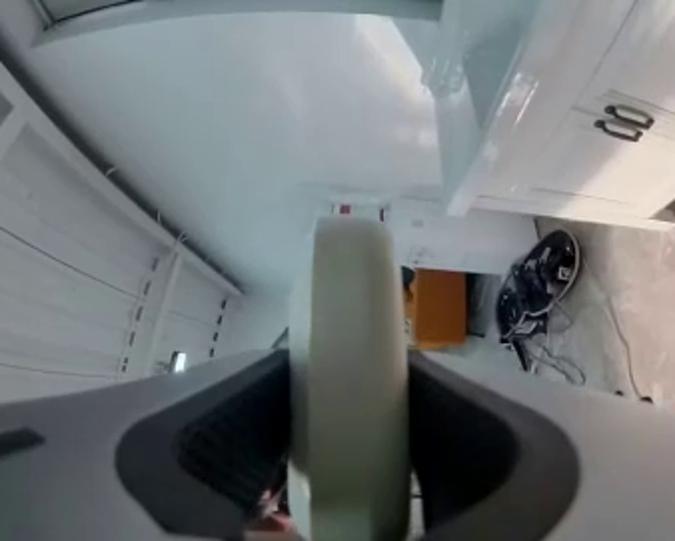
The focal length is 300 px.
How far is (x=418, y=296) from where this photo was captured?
2347mm

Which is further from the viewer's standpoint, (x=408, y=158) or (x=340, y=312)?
(x=408, y=158)

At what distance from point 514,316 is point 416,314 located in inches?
32.79

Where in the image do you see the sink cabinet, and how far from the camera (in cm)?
[588,36], 26.0 cm

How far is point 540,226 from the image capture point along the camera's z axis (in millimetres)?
1497

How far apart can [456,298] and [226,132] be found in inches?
79.21

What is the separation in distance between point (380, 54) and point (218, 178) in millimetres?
1281

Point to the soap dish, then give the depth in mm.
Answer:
[354, 352], 100 mm

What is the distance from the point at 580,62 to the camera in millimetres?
301

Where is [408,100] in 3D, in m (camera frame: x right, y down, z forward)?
(0.265, -0.612, 0.969)

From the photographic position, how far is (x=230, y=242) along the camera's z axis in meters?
2.834

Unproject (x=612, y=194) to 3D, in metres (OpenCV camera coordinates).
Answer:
(0.693, -0.155, 0.587)

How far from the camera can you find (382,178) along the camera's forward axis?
58.45 inches

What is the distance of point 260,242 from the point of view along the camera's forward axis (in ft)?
8.744

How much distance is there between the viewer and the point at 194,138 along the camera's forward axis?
136.0cm

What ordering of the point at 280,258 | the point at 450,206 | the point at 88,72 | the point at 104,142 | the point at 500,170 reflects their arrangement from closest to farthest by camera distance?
the point at 500,170, the point at 450,206, the point at 88,72, the point at 104,142, the point at 280,258

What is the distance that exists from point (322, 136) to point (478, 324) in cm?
188.5

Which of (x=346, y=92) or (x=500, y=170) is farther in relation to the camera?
(x=346, y=92)

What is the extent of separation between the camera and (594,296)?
1065 millimetres
